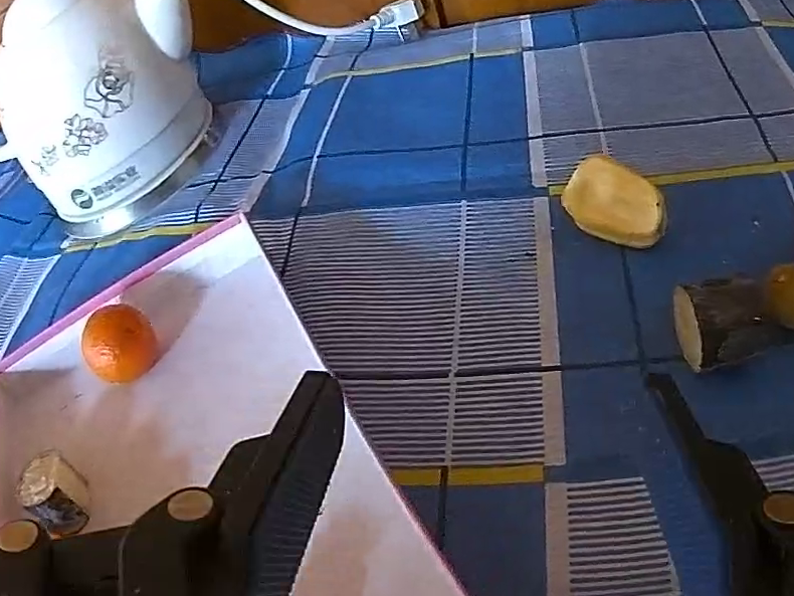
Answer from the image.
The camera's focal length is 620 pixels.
If the photo were cut vertically halfway between the yellow chunk and the white kettle, would the white kettle be on the right or left piece?
Options: right | left
-> left
If the yellow chunk were shoved to the right across the picture, would it head toward the middle or the edge?
Options: the edge | the middle
-> the edge
After turning the picture upside down, would the yellow chunk end up nearer the bottom edge than the white kettle?
Options: yes | no
-> no
If your eyes travel up the frame, which of the yellow chunk or the orange seen at column 119, row 343 is the final one they meet?
Options: the orange | the yellow chunk
-> the yellow chunk
